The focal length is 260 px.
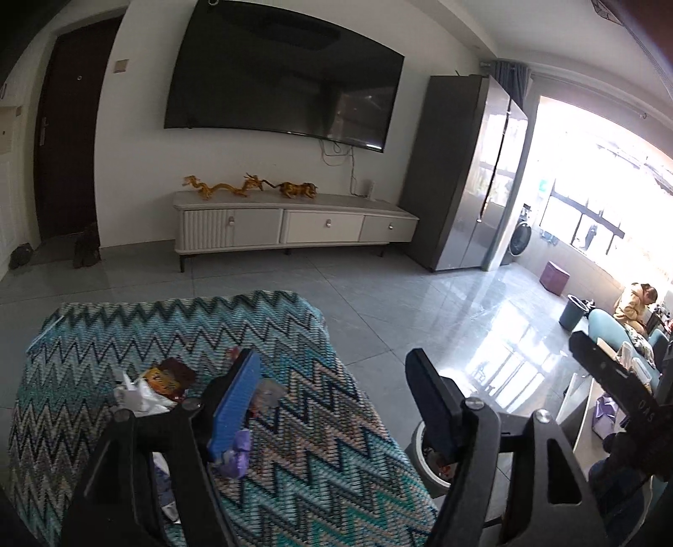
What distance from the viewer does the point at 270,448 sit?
0.27m

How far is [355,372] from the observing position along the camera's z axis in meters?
1.01

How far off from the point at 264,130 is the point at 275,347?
56.74 inches

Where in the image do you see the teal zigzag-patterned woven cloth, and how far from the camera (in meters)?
[319,454], 0.275 meters

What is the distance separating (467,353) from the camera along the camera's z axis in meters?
1.25

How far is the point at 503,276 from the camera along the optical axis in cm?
257.3

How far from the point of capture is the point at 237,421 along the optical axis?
0.08 m

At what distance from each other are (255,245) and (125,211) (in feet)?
3.02

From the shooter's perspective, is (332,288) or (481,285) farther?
(481,285)

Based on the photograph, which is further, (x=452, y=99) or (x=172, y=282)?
(x=452, y=99)

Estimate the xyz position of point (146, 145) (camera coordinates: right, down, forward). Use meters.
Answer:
(-1.083, -0.804, 1.049)

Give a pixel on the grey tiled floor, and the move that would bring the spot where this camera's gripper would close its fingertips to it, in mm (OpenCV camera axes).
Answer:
(421, 303), offset (575, 95, 1477)

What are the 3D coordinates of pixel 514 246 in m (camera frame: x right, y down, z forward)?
(2.384, -0.487, 2.755)

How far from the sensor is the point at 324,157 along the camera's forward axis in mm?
1705

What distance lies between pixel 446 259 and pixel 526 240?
1.85 metres

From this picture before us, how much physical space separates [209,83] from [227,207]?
775 mm

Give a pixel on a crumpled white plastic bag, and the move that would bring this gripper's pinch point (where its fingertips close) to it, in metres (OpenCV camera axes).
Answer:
(136,393), offset (-0.220, 0.088, 0.078)

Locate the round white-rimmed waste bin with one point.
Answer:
(421, 454)

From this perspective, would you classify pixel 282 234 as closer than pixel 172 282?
No

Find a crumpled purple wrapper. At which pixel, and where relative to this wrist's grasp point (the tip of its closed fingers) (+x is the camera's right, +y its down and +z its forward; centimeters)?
[236, 456], offset (-10.4, 15.2, 8.8)

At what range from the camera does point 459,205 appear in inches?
69.31

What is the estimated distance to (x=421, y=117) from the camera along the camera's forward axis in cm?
186.3
